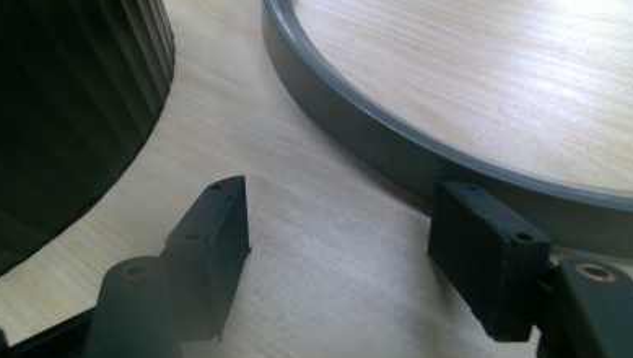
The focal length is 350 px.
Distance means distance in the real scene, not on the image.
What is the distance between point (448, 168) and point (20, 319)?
123 mm

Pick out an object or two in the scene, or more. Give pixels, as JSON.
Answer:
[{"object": "ring", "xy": [371, 140]}]

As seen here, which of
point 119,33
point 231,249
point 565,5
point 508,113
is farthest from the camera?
point 565,5

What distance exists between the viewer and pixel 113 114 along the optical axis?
0.11m

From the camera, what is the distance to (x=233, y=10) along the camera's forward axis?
0.17 metres

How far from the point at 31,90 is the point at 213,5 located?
11.1 centimetres

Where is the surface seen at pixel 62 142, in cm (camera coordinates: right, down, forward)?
(-6.9, -1.0, 9.4)

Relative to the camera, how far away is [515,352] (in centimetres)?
9.3

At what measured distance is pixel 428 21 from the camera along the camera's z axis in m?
0.16

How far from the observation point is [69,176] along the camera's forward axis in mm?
101

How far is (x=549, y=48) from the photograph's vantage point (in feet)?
0.51

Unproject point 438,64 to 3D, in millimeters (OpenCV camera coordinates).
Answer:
(51, -48, 150)

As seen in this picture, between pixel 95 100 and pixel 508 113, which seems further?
pixel 508 113

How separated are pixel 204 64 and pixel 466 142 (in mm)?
110

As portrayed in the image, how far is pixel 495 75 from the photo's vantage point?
0.482 ft

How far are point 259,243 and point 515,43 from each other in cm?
14.1

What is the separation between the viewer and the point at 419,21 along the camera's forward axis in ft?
0.54

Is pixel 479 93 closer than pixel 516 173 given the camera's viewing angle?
No
